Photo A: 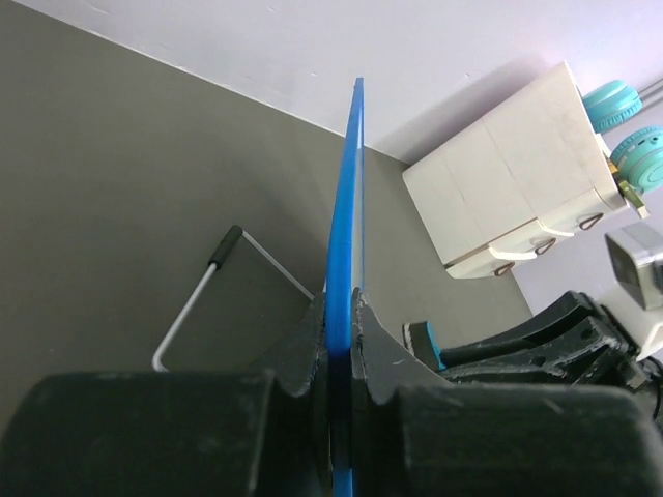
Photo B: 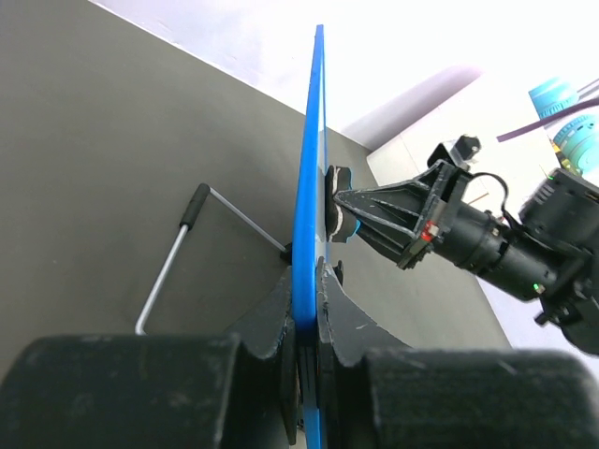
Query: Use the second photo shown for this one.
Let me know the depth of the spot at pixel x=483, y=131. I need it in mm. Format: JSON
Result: {"estimate_mm": 573}
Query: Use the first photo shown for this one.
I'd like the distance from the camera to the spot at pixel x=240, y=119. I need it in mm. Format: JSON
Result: {"estimate_mm": 433}
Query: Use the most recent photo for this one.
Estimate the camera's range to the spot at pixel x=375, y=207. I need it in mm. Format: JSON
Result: {"estimate_mm": 341}
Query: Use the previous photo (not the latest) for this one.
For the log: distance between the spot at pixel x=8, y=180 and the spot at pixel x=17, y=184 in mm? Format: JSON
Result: {"estimate_mm": 4}
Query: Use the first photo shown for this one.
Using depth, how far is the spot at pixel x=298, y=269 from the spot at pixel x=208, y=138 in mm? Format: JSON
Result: {"estimate_mm": 152}
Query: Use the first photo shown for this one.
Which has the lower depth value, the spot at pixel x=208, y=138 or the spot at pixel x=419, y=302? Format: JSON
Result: {"estimate": "spot at pixel x=208, y=138"}
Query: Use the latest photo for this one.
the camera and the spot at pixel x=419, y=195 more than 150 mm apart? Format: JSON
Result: {"estimate": true}
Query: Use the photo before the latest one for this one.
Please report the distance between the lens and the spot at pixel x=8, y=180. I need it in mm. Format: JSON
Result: {"estimate_mm": 239}
